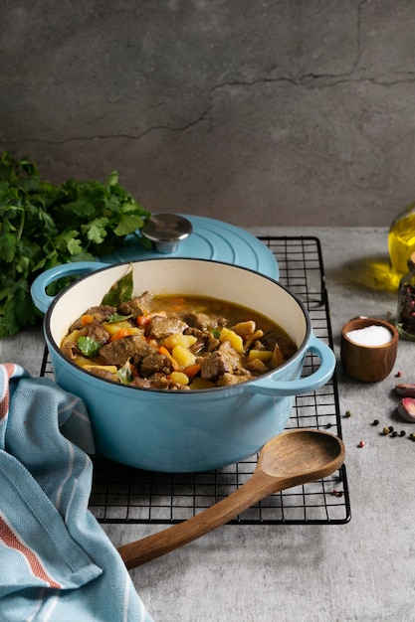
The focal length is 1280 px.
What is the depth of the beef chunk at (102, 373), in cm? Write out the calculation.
Edge pixels: (88, 368), (117, 379)
Real size ≈ 3.0 cm
Apparent size = √((117 - 88)² + (379 - 368)²) = 31 px
Depth = focal length × real size / apparent size = 1280 × 3.0 / 31 = 123.9 cm
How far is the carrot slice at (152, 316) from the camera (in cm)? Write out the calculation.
Edge pixels: (137, 323), (165, 312)
Real size ≈ 3.2 cm
Apparent size = √((165 - 137)² + (323 - 312)²) = 30 px
Depth = focal length × real size / apparent size = 1280 × 3.2 / 30 = 136.5 cm
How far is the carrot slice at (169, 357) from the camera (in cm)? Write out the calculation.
Edge pixels: (160, 346), (178, 370)
Real size ≈ 3.0 cm
Apparent size = √((178 - 160)² + (370 - 346)²) = 30 px
Depth = focal length × real size / apparent size = 1280 × 3.0 / 30 = 128.0 cm
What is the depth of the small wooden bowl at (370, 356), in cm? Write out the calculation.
Edge pixels: (368, 317), (368, 383)
Real size ≈ 7.3 cm
Apparent size = 383 - 317 = 66 px
Depth = focal length × real size / apparent size = 1280 × 7.3 / 66 = 141.6 cm
